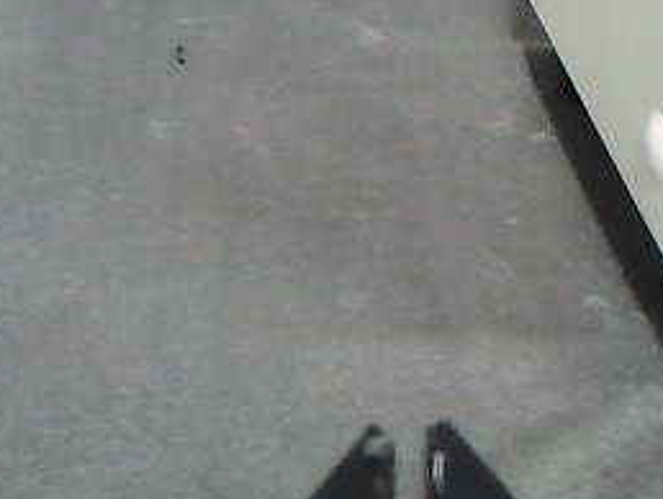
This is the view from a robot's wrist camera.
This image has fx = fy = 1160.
What distance is point (245, 399) from the camera at?

30.0 cm.

I need to know which is nearer the camera, point (494, 433) or point (142, 137).

Point (494, 433).

What distance separates point (14, 471) from the camera?

28.2 cm.

